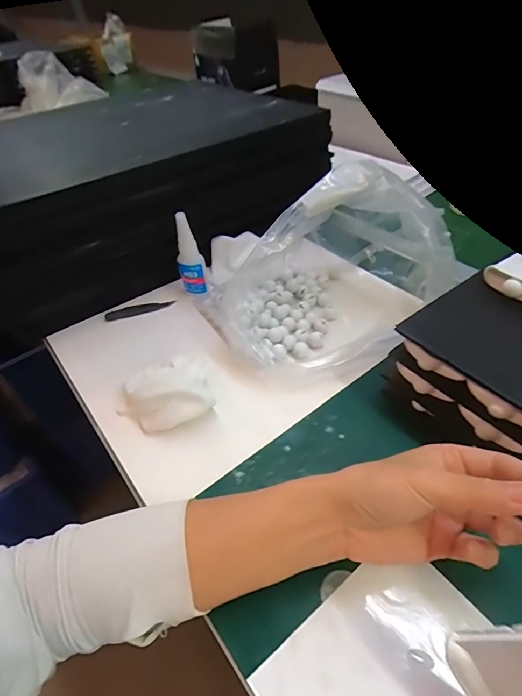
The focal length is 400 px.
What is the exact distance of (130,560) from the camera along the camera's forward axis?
256mm

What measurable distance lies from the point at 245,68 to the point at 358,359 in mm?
1088

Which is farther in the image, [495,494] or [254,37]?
[254,37]

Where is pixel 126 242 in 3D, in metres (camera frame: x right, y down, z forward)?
(-0.158, -0.124, 0.467)

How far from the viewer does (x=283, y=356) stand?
42.9 cm

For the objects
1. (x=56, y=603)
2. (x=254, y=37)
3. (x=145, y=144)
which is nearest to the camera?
(x=56, y=603)

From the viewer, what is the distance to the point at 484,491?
0.217 m

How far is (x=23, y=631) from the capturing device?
22.3 cm

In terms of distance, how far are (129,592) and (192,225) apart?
0.402 metres

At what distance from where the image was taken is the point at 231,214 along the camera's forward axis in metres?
0.570

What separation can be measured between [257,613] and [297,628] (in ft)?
0.089

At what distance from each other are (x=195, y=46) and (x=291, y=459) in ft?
4.439

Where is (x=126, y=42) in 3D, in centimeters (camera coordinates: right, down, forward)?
(-67.5, -152.9, 199.3)

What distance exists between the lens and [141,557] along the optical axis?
0.839ft

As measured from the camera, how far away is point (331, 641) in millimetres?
251

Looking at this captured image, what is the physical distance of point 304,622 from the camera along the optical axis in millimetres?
257

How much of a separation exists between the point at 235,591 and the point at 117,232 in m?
0.379

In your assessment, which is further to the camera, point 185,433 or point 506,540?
point 185,433

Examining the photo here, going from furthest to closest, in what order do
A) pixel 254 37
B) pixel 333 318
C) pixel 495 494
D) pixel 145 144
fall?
pixel 254 37, pixel 145 144, pixel 333 318, pixel 495 494

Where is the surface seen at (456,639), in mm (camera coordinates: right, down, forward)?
(97, 144, 197)

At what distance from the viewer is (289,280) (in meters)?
0.495

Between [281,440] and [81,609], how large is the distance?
0.188 meters
